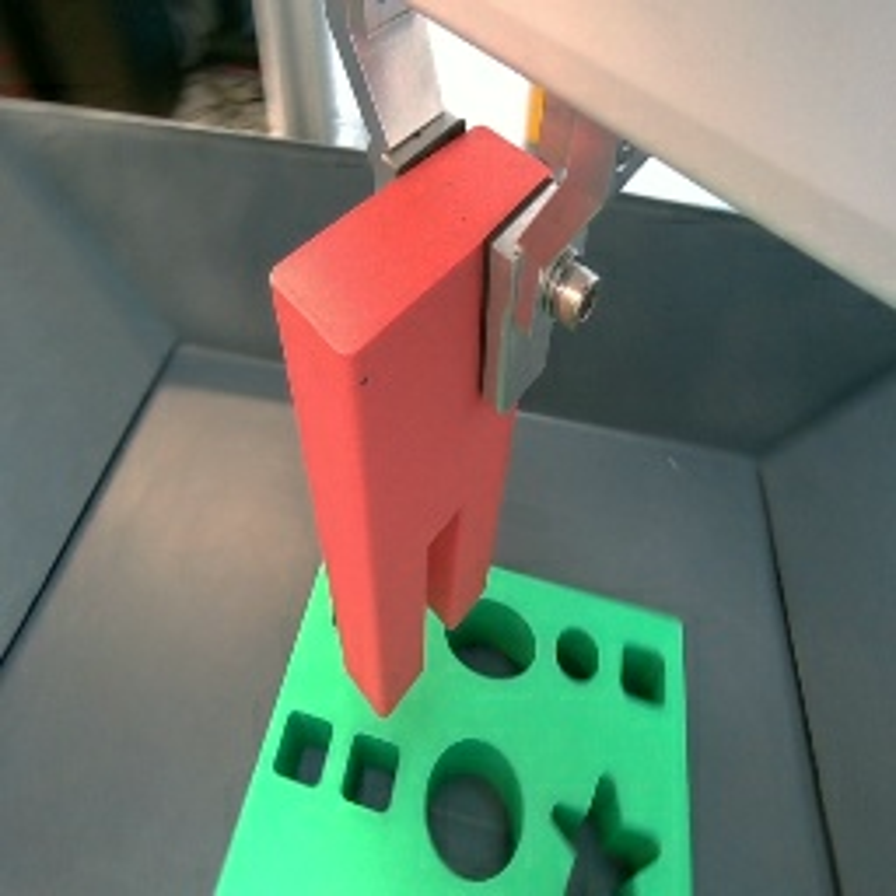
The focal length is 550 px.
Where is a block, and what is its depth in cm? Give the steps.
Position in the image: (579, 719)
Opposite edges: (267, 733), (684, 733)
Size in pixels = 684 - 267 = 417 px
Physical size ~ 23.5 cm
Distance from the camera = focal length * physical size / size in pixels = 550 * 23.5 / 417 = 31.0 cm
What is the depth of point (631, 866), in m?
0.30
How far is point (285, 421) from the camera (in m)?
0.48
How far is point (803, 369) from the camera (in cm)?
41.8
